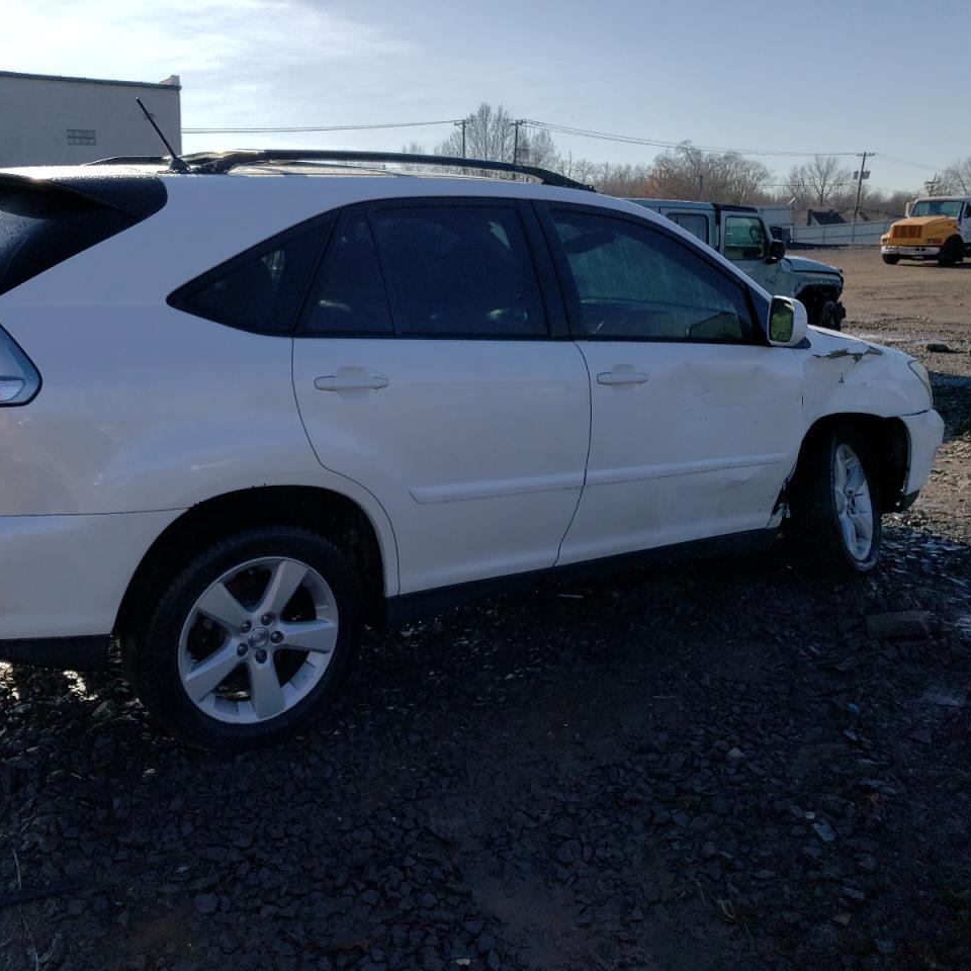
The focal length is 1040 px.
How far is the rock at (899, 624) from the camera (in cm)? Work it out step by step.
Edges: (866, 626), (932, 624)
Real span ≈ 26.7 cm
Apparent span = √((932 − 866)² + (626 − 624)²) = 66 px
Depth = focal length × real span ÷ apparent span = 1040 × 26.7 ÷ 66 = 420.7 cm
